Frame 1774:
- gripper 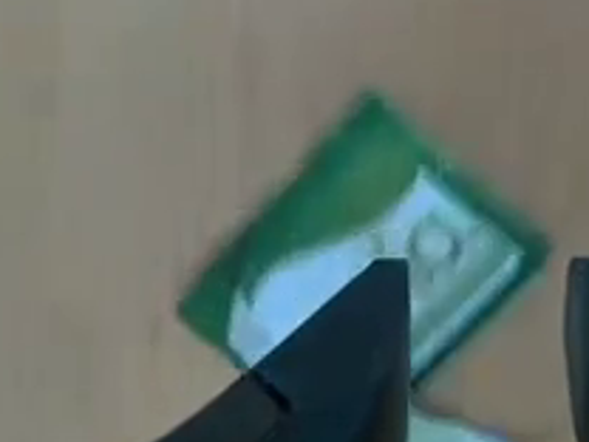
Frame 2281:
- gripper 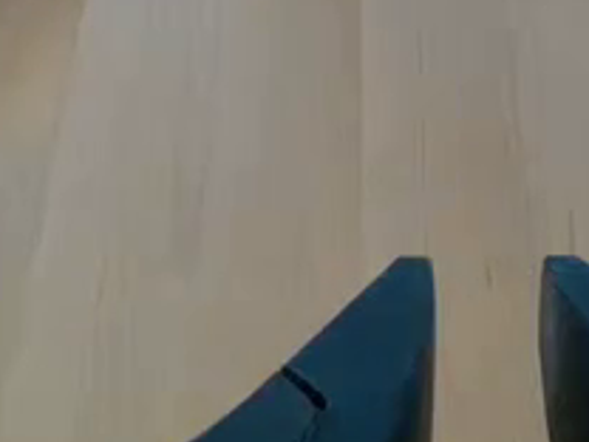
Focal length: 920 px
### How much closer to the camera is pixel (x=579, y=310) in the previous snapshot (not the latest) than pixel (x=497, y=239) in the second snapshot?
158 mm.

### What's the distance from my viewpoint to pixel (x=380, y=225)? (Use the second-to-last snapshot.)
Roughly 145 mm.

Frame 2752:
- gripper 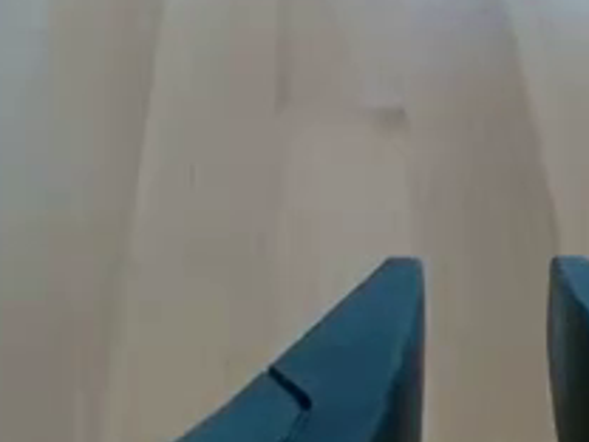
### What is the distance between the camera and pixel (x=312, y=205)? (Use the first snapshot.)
Roughly 146 mm.

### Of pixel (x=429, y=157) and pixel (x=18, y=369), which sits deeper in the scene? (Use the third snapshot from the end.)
Pixel (x=18, y=369).

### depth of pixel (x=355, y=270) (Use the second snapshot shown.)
Roughly 251 mm.

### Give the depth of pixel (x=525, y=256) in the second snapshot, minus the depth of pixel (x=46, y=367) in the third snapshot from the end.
85 mm.

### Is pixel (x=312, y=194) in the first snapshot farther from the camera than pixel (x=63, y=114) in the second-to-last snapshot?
No.

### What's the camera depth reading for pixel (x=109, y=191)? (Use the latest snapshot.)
Roughly 313 mm.

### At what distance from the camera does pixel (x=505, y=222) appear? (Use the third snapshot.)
Roughly 303 mm.

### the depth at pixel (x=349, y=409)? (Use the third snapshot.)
Roughly 70 mm.

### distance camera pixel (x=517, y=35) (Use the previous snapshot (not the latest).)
Roughly 282 mm.

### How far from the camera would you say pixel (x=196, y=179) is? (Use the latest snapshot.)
Roughly 315 mm.

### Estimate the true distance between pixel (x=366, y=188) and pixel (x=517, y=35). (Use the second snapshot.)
Roughly 72 mm.

